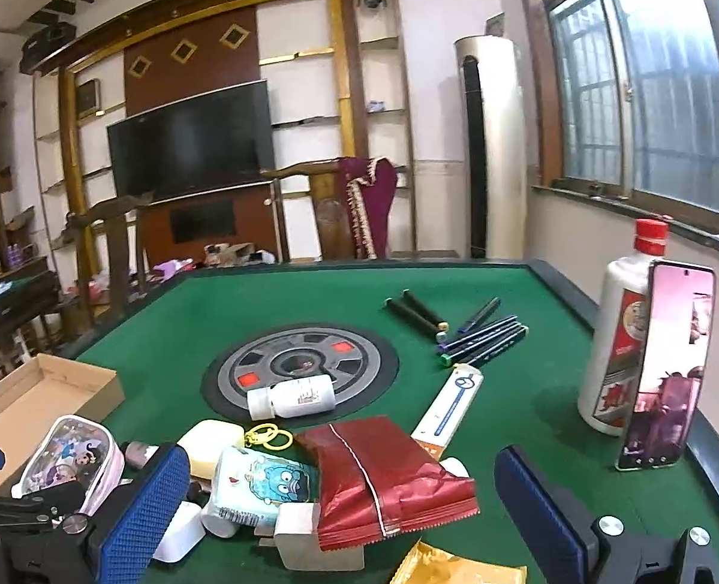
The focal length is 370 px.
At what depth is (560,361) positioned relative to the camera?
0.40 m

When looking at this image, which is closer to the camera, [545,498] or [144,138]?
[545,498]

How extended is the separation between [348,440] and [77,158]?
10.569ft

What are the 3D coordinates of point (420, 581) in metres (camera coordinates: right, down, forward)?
(0.036, 0.156, 0.153)

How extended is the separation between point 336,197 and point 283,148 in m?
1.18

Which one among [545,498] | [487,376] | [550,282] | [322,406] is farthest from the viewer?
[550,282]

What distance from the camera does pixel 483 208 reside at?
194.1cm

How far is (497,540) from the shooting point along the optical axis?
0.622 ft

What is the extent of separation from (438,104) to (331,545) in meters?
2.50

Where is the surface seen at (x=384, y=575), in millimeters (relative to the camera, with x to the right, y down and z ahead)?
(18, 170, 174)

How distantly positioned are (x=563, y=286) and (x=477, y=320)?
263 millimetres

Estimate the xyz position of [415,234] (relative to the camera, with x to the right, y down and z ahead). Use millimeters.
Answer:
(354, -367, 2285)

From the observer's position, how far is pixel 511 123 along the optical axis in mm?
1753

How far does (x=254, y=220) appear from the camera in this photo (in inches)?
95.92

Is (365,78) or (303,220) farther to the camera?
(303,220)

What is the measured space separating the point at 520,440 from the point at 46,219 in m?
3.59

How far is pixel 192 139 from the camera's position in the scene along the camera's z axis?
84.25 inches

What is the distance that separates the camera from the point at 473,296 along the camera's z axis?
60.8cm

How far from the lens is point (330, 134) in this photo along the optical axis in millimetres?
2251

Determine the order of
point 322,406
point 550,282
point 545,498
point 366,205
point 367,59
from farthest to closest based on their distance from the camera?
point 367,59 → point 366,205 → point 550,282 → point 322,406 → point 545,498

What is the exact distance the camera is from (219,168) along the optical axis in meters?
2.22

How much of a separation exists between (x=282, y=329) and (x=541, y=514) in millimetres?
484

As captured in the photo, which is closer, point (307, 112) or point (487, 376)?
point (487, 376)
